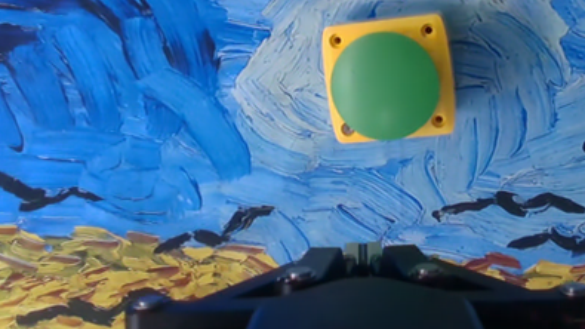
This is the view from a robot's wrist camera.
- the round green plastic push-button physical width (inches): 2.3
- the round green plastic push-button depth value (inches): 14.0
